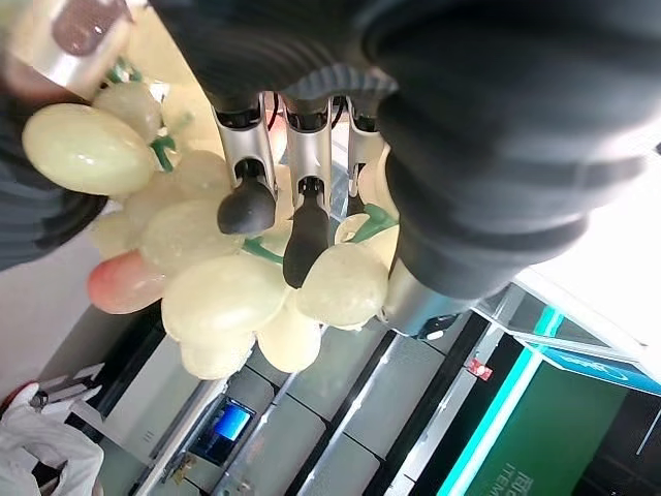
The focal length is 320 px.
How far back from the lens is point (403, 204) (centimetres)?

Approximately 7.3 cm.

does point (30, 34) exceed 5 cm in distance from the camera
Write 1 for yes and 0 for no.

1

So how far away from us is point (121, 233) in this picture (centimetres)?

Approximately 13.1 cm.

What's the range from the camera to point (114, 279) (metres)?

Approximately 0.127 m.

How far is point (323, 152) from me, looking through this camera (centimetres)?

Approximately 13.1 cm.

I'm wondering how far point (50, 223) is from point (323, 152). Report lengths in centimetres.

Approximately 12.3 cm.

